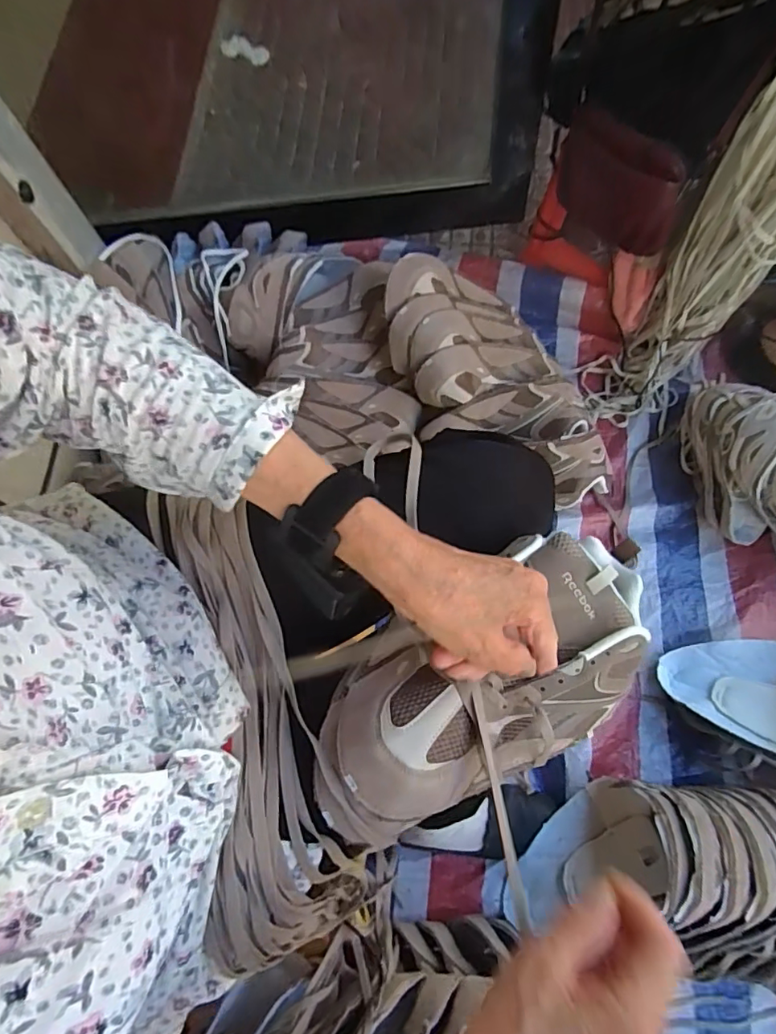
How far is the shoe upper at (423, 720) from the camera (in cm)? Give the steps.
Edge pixels: (323, 819), (636, 574)
Physical size ≈ 28.4 cm
Size in the image = √((636 − 323)² + (819 − 574)²) = 397 px
Focal length ≈ 530 px
Depth = focal length × physical size ÷ size in the image = 530 × 28.4 ÷ 397 = 37.9 cm
